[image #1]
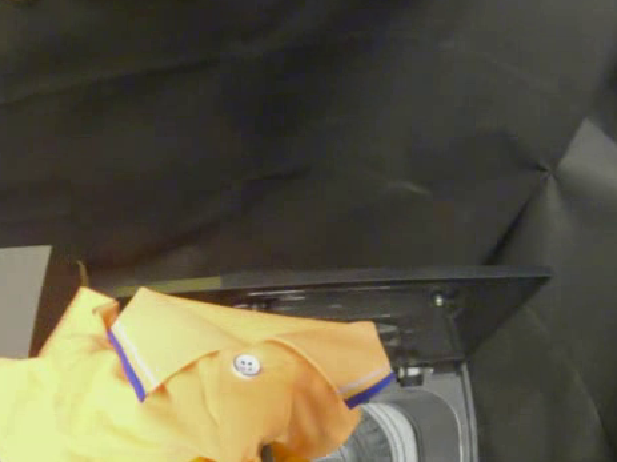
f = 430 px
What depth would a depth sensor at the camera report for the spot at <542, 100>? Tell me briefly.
Close to 56.2 centimeters.
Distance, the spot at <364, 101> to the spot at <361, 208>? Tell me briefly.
Roughly 32.4 centimeters.
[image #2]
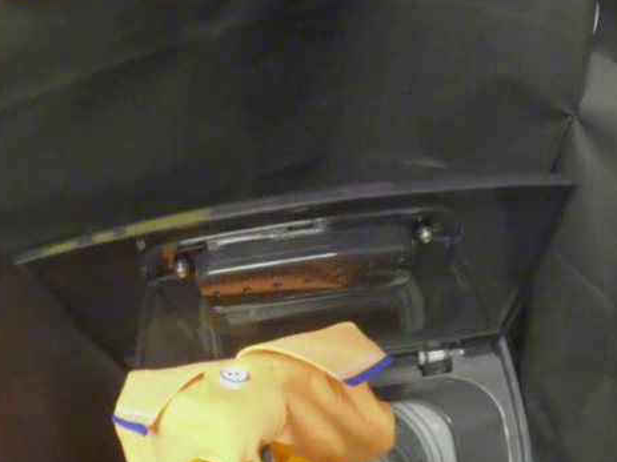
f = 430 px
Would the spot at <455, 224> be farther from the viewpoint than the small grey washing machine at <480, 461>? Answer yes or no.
no
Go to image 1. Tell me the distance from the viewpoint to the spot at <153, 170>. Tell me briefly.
About 71.5 centimeters from the camera.
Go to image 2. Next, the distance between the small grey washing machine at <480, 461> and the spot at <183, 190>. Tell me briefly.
67.0 centimeters
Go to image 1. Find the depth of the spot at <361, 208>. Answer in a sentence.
The depth is 94.4 centimeters.
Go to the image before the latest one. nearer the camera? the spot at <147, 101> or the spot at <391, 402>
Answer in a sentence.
The spot at <391, 402> sits closer.
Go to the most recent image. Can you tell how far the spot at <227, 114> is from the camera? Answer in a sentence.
Its depth is about 63.6 centimeters.
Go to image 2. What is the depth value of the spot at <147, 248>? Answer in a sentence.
It's 24.0 centimeters away.
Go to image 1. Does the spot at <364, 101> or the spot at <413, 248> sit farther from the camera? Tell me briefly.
The spot at <413, 248>.
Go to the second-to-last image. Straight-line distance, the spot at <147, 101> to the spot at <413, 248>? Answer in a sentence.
I'd say 66.3 centimeters.
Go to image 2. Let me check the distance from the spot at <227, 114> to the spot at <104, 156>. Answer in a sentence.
It comes to 20.7 centimeters.
